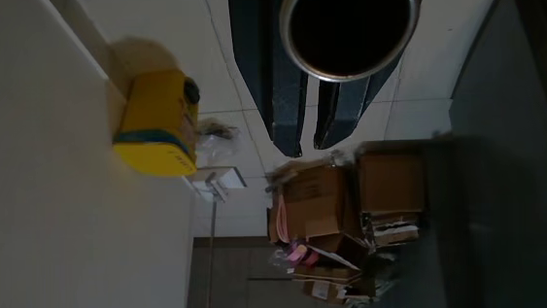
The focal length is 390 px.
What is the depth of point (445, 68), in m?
1.159
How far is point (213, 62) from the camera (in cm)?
116.7
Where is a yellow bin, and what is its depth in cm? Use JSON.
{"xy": [154, 141], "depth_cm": 107.6}
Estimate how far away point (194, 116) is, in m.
1.278
